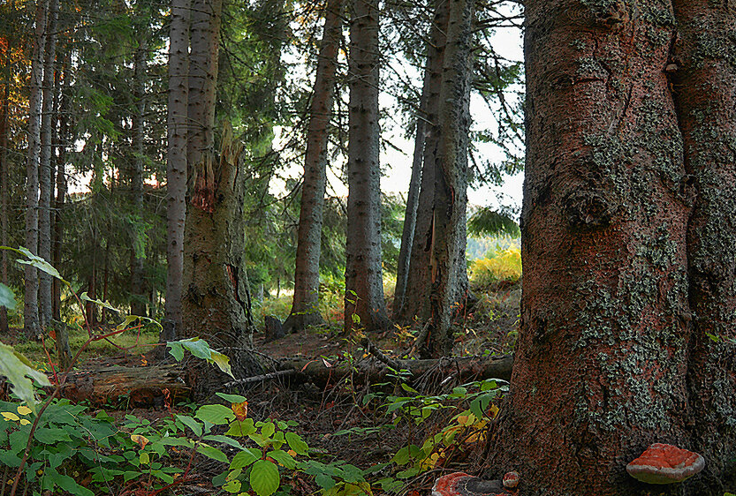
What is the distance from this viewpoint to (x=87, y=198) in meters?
14.5

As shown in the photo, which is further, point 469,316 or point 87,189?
point 87,189

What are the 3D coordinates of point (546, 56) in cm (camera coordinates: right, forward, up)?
(66, 200, 70)

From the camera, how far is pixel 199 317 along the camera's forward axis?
200 inches

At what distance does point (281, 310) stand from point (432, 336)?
1122 cm

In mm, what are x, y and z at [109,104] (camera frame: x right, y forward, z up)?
(-5488, 11542, 3036)

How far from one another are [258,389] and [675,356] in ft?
10.7

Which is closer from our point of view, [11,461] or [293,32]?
[11,461]

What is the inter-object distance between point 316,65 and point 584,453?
8.86 meters

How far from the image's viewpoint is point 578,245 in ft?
6.03

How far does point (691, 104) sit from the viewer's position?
198cm

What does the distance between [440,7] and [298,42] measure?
370cm

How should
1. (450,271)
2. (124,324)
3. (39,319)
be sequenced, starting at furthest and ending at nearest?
(39,319) → (450,271) → (124,324)

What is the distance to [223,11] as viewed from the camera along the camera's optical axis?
407 inches

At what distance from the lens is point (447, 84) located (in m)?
5.40

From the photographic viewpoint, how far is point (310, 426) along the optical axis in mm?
3745

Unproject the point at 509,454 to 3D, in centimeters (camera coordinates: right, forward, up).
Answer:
(51, 193, -75)

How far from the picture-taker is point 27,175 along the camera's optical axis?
11.6m

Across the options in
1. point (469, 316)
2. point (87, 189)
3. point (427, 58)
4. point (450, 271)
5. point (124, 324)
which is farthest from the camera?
point (87, 189)

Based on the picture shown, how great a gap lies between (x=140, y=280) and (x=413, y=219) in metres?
8.69

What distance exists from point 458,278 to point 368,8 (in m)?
4.68

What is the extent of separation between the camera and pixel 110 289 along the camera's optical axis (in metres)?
16.7

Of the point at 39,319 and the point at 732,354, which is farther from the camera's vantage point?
the point at 39,319
